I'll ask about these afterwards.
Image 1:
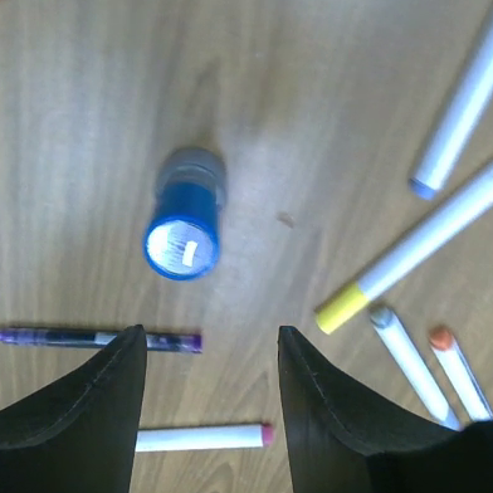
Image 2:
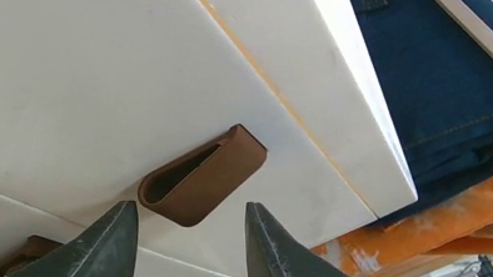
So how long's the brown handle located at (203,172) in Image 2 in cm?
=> 3.5cm
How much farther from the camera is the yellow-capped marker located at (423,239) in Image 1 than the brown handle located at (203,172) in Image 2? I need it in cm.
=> 10.0cm
